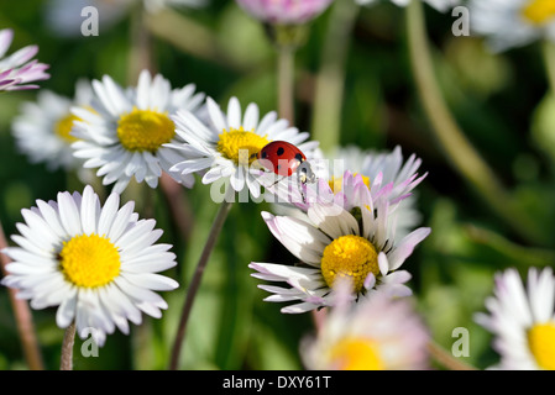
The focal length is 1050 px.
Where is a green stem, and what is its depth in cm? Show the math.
Pixel: (197, 282)
Edges: (169, 368), (225, 201)
Apparent size = sqrt((225 - 169)^2 + (368 - 201)^2) = 176 px
Physical size ≈ 2.2 cm
Distance = focal length * physical size / apparent size = 1050 * 2.2 / 176 = 13.1 cm
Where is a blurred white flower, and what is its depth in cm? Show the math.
Pixel: (367, 336)
Edges: (302, 341), (427, 332)
Apparent size = sqrt((427 - 302)^2 + (341 - 332)^2) = 125 px
Physical size ≈ 1.4 cm
Distance = focal length * physical size / apparent size = 1050 * 1.4 / 125 = 11.8 cm
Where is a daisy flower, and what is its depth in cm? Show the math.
Pixel: (339, 249)
Edges: (251, 274), (428, 228)
Apparent size = sqrt((428 - 251)^2 + (274 - 228)^2) = 183 px
Physical size ≈ 2.2 cm
Distance = focal length * physical size / apparent size = 1050 * 2.2 / 183 = 12.6 cm
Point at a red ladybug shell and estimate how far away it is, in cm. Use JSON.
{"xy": [281, 157], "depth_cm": 12.6}
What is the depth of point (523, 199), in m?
0.19
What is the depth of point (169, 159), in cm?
13.4
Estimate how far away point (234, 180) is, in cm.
12.7
